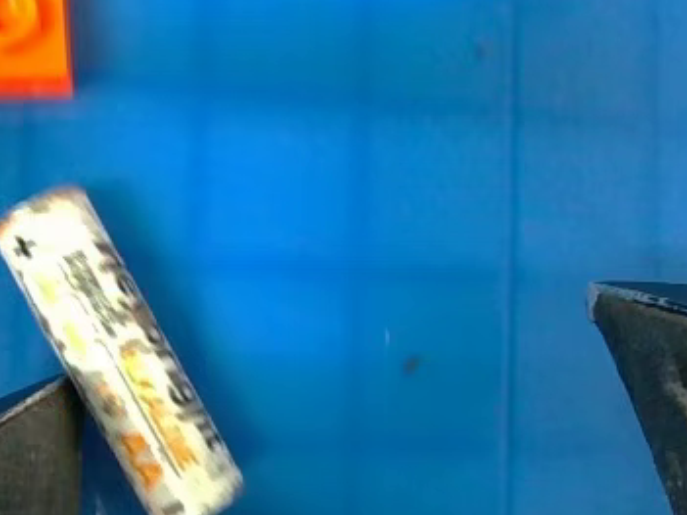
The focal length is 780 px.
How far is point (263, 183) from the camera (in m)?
0.12
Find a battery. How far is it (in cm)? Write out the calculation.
Location: (89, 308)
Edge pixels: (74, 383), (163, 333)
Apparent size = √((163 − 74)² + (383 − 333)²) = 102 px
Physical size ≈ 1.4 cm
Depth = focal length × physical size / apparent size = 780 × 1.4 / 102 = 10.7 cm
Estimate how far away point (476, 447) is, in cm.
12.3
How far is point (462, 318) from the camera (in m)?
0.12
